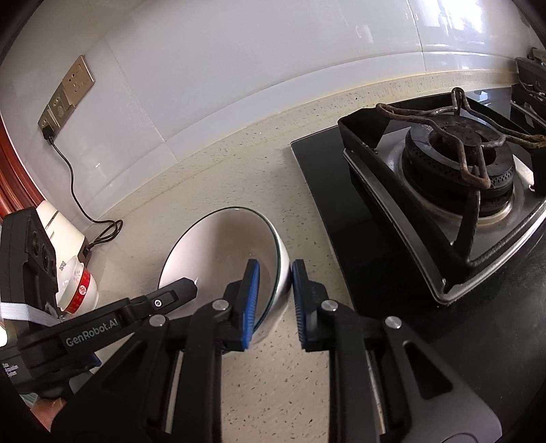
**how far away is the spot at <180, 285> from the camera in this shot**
~15.0 cm

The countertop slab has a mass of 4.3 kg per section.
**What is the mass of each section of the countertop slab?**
Each section of the countertop slab has a mass of 4.3 kg.

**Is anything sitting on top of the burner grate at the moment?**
No, it's empty.

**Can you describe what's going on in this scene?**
A black gripper reaches over a speckled kitchen counter toward a pale, rounded dish with a dark green rim. A gas burner with a metal pan support sits to the right, and a white tiled wall runs along the back. On the left, a black cord hangs from a wall socket.

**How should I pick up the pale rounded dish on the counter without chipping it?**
Grip it gently and lift slowly.

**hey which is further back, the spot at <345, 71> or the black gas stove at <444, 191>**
the spot at <345, 71>

